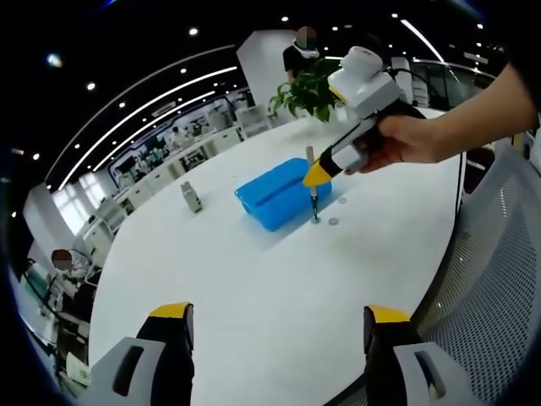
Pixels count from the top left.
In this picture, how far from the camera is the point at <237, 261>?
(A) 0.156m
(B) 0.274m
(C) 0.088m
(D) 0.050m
(B) 0.274m
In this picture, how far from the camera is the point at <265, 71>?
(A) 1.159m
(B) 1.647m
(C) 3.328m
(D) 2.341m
(D) 2.341m
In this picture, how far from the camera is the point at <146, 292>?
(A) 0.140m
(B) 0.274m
(B) 0.274m
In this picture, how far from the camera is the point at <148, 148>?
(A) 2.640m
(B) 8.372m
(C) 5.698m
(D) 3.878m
(D) 3.878m
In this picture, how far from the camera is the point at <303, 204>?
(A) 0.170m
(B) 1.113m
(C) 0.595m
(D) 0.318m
(D) 0.318m
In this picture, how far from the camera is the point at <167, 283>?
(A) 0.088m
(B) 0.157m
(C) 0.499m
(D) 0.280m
(D) 0.280m
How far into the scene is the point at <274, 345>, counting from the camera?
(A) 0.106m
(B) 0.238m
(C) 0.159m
(C) 0.159m
